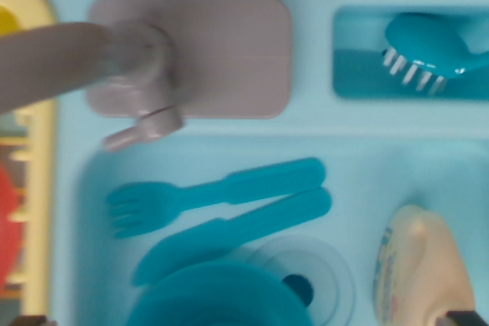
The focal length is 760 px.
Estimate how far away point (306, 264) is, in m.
0.382
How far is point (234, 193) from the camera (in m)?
0.378
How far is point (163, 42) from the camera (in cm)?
27.8
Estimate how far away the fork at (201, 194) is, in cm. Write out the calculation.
Physical size ≈ 10.7 cm
Edges: (111, 214), (323, 167)
Size in the image = √((323 - 111)² + (214 - 167)²) = 217 px
Depth = focal length · physical size / size in the image = 760 · 10.7 / 217 = 37.5 cm
